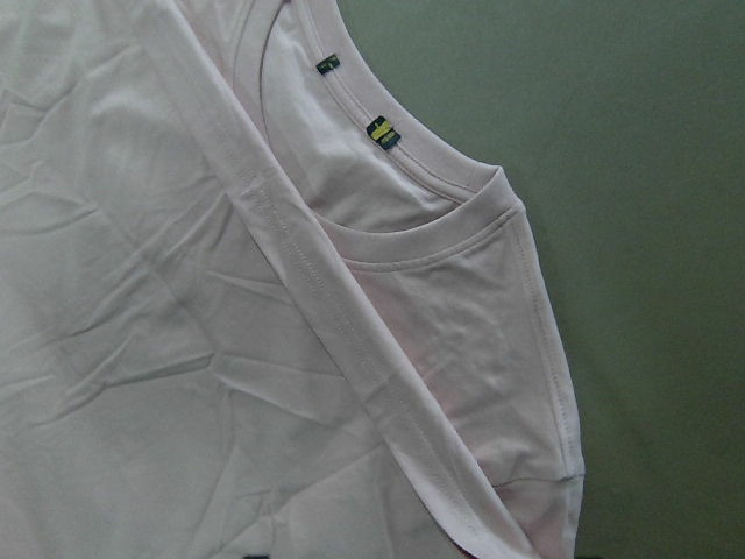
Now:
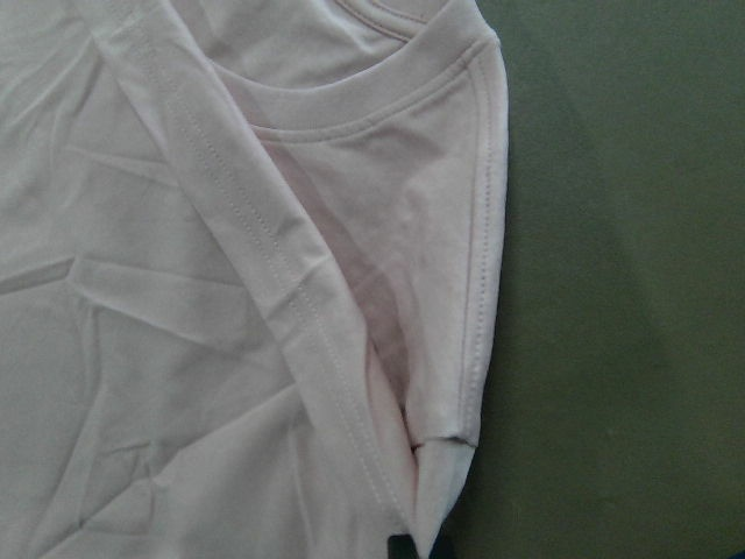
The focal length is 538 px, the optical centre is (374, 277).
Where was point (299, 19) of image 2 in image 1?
[378, 183]
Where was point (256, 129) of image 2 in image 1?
[347, 262]
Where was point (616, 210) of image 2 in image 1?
[611, 327]
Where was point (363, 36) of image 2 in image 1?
[424, 197]
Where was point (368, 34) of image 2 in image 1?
[427, 195]
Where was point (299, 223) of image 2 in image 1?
[383, 334]
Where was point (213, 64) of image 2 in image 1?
[315, 215]
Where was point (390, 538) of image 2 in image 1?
out of view
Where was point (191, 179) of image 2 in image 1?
[301, 299]
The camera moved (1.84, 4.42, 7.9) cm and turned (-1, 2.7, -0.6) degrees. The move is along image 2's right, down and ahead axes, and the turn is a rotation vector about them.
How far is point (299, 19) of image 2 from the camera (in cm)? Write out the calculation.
In image 1: (378, 183)
Lens distortion: small
Corrected for the turn = (378, 183) rotated by (1, -2.7, 0.6) degrees = (354, 173)
Disparity in y = 173 − 19 = 154 px
Pixels from centre = 173 − 277 = -104 px
Depth = (focal length × move down − pixels from centre × move ahead) / disparity = (538 × 4.42 − (-104) × 7.9) / 154 = (2377.96 − (-821.6)) / 154 = 3199.56 / 154 = 20.8 cm
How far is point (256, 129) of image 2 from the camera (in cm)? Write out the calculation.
In image 1: (347, 262)
Lens distortion: small
Corrected for the turn = (347, 262) rotated by (1, -2.7, 0.6) degrees = (322, 252)
Disparity in y = 252 − 129 = 123 px
Pixels from centre = 252 − 277 = -25 px
Depth = (focal length × move down − pixels from centre × move ahead) / disparity = (538 × 4.42 − (-25) × 7.9) / 123 = (2377.96 − (-197.5)) / 123 = 2575.46 / 123 = 20.9 cm
